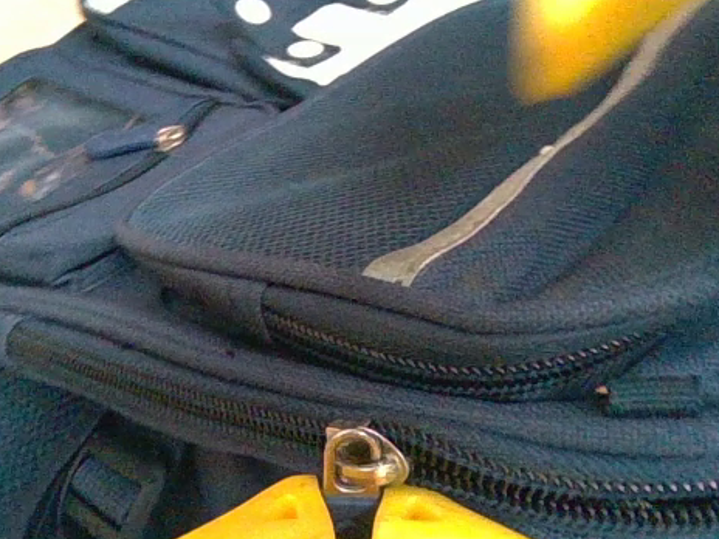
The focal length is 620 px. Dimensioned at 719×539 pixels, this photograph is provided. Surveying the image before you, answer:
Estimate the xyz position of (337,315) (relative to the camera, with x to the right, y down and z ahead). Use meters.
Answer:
(-0.004, 0.008, 0.102)

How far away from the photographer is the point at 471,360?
3.64 inches

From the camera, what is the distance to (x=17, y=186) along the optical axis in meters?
0.228

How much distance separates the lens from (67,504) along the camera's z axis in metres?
0.159

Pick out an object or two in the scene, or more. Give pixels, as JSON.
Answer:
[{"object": "clear window pocket", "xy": [10, 138]}]

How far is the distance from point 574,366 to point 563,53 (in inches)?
1.75

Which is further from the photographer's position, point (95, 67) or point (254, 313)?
point (95, 67)

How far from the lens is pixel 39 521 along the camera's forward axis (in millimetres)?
161

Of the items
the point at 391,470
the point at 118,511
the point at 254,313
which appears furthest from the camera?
the point at 118,511

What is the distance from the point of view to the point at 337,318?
0.334 ft

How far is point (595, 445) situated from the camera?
87 mm

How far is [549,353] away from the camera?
0.297 ft

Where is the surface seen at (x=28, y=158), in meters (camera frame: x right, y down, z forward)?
(-0.135, -0.045, 0.244)

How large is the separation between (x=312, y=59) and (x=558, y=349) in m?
0.208

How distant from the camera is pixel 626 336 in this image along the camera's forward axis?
91 mm

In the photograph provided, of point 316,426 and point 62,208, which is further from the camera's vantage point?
point 62,208

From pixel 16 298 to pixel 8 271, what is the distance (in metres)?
0.024

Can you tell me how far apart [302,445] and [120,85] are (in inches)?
9.25
